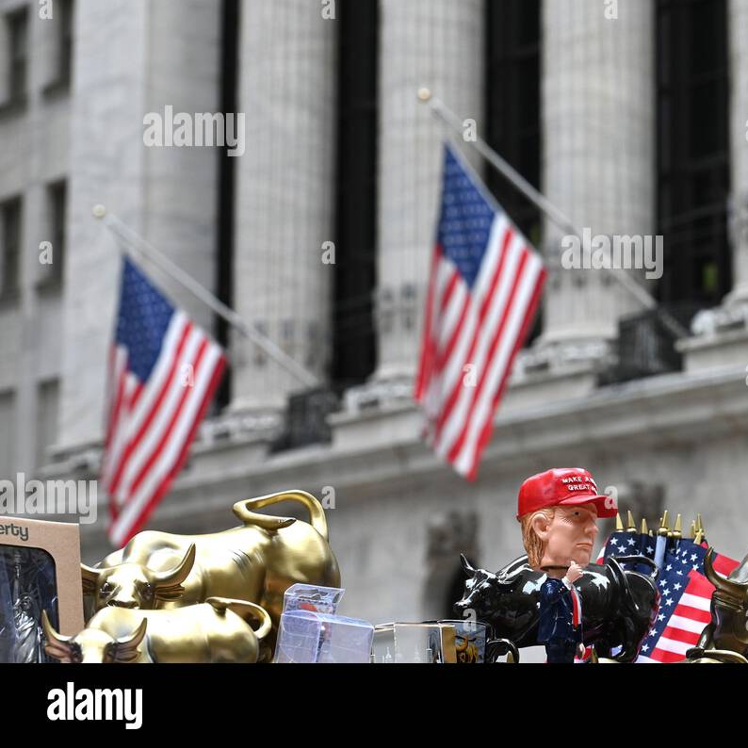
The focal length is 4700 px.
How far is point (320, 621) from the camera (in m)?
11.230
